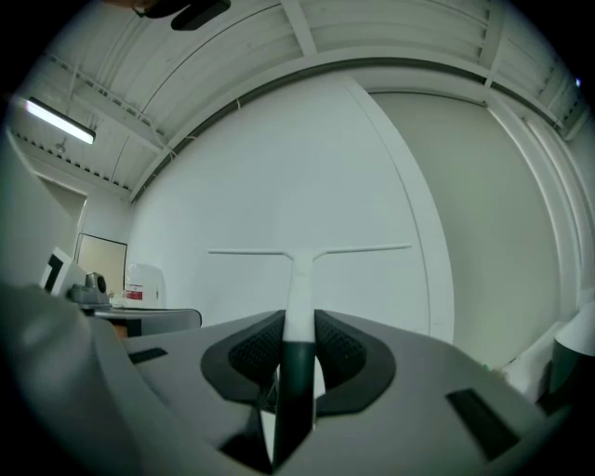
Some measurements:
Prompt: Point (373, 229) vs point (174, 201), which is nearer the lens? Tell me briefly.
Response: Going with point (373, 229).

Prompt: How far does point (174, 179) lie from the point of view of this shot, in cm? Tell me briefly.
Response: 112.9cm from the camera.

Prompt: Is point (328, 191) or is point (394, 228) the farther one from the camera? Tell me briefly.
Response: It would be point (328, 191).

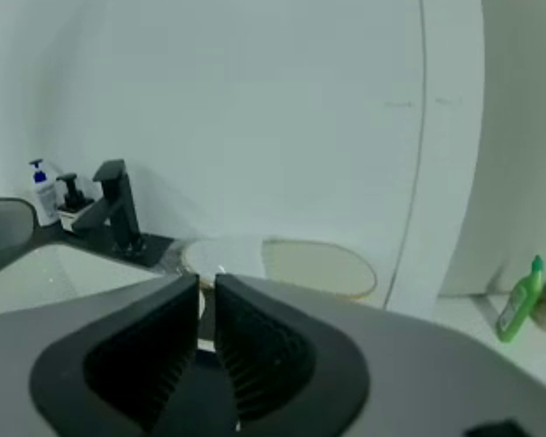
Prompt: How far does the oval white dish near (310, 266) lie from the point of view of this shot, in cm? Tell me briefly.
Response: 44.0cm from the camera.

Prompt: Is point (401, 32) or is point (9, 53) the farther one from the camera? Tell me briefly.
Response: It would be point (9, 53).

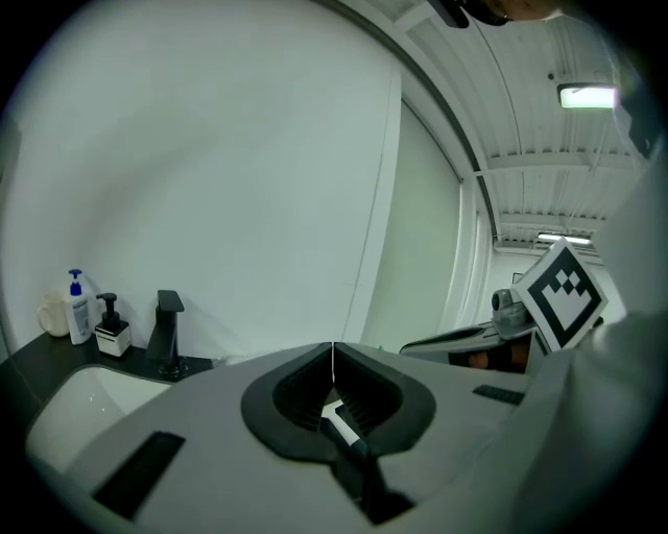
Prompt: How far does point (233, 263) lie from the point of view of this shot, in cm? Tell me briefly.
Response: 34.1cm from the camera.

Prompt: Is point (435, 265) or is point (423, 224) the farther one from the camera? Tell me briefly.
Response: It would be point (435, 265).

